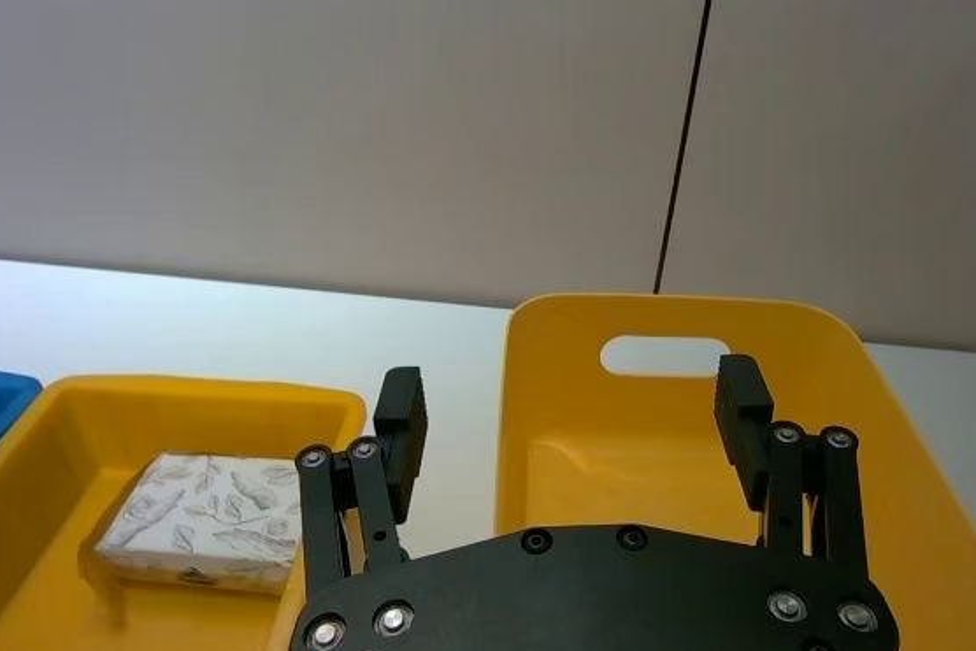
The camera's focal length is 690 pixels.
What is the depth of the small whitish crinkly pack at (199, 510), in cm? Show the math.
True span ≈ 6.4 cm
Endpoints: (194, 584), (203, 454)
Span in pixels = sqrt((203 - 194)^2 + (584 - 454)^2) = 130 px
Distance = focal length * true span / span in pixels = 690 * 6.4 / 130 = 34.0 cm
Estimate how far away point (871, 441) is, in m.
0.362
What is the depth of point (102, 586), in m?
0.344
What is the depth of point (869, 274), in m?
0.527
